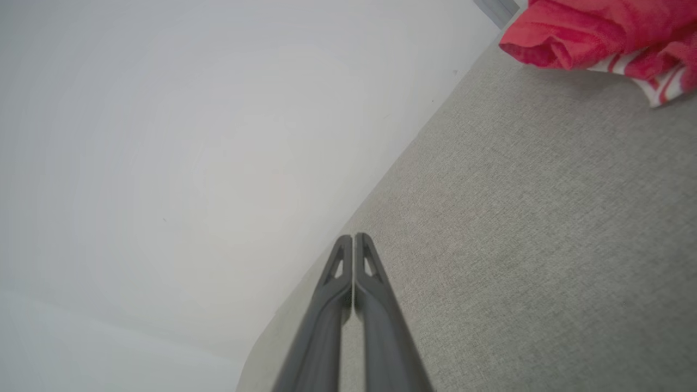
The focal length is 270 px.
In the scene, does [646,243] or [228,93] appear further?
[228,93]

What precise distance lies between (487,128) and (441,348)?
0.199 m

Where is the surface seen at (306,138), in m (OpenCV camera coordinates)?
(-0.089, -0.121, 0.590)

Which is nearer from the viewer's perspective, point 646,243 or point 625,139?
point 646,243

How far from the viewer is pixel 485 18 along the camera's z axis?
0.492 metres

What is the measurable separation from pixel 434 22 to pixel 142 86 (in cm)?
55.6

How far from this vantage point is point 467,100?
0.317m

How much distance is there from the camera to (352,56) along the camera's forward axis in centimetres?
51.9

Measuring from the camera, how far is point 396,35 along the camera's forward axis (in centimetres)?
50.4

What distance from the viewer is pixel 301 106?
55.8cm

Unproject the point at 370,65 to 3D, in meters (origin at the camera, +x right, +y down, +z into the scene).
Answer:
(0.046, -0.254, 0.528)

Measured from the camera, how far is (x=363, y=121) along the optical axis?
0.579 m

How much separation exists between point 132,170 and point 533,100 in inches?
27.17

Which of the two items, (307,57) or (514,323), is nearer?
(514,323)

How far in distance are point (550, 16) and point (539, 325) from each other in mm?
210

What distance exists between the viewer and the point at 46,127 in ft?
1.527

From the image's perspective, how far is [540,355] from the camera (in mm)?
139

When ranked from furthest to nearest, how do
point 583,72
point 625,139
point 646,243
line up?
point 583,72 → point 625,139 → point 646,243

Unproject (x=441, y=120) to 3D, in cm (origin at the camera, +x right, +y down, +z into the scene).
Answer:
(12.3, -9.5, 34.8)

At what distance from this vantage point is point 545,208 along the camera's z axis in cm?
17.1

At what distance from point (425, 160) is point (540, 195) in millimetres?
162

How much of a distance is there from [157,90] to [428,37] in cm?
52.7

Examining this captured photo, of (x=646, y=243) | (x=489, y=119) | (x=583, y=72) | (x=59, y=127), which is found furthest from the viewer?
(x=59, y=127)
